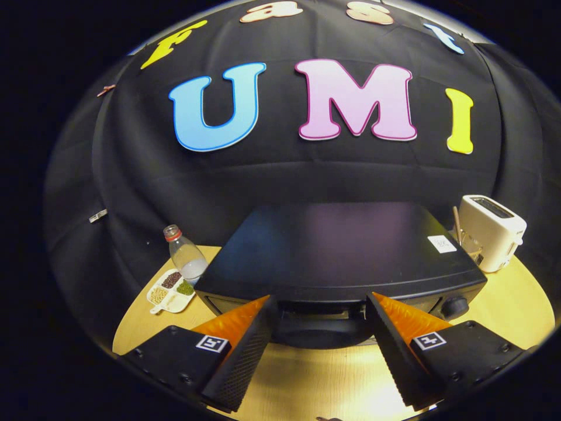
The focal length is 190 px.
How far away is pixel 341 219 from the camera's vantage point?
0.913 ft

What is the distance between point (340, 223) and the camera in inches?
10.48

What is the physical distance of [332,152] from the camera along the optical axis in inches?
20.16

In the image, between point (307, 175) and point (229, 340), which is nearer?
point (229, 340)

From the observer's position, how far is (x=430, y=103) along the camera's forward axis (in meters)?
0.381

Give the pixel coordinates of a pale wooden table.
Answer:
(324, 380)

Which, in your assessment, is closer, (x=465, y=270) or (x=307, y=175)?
(x=465, y=270)

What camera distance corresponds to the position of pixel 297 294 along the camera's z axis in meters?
0.156

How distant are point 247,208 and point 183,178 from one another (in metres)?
0.257

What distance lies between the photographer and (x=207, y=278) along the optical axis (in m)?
0.193

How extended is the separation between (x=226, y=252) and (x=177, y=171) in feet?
1.621

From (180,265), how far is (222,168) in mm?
375

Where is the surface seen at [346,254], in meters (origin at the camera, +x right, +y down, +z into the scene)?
(0.073, 0.056, 0.200)

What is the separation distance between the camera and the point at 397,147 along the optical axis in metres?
0.475

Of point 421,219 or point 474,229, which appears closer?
point 421,219

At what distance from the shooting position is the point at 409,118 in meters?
0.423

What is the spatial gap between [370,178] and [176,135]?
647mm

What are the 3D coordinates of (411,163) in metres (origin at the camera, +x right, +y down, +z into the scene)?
(0.408, -0.182, 0.490)
